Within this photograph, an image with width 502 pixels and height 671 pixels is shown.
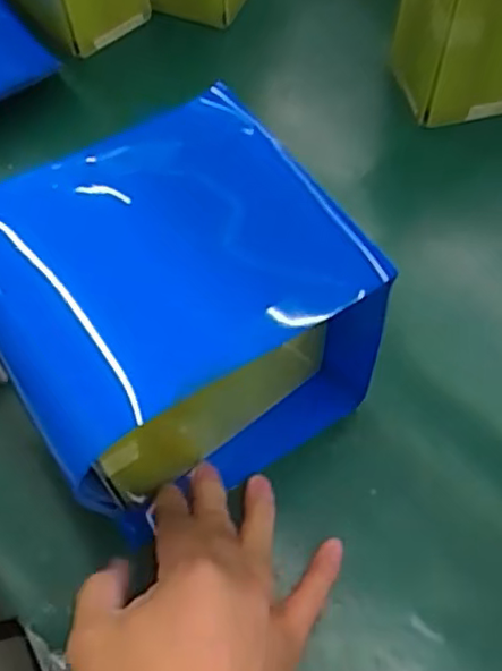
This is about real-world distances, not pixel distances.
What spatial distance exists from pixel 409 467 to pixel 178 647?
0.583 ft

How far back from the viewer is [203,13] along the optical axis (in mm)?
562

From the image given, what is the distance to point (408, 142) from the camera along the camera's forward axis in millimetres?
527

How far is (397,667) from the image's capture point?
37.1 cm

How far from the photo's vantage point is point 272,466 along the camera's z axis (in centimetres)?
40.9

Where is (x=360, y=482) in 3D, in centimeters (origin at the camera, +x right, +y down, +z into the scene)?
(6.0, 8.0, 40.7)

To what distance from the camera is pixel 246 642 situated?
0.301 m

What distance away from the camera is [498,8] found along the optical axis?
43.7 cm

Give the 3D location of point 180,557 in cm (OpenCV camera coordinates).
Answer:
(-3.0, 9.5, 32.1)

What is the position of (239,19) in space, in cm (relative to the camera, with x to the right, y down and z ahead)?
(-1.0, -25.6, 59.4)

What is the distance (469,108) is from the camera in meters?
0.511

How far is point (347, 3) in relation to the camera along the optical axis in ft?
1.924

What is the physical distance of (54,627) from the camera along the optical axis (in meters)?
0.374
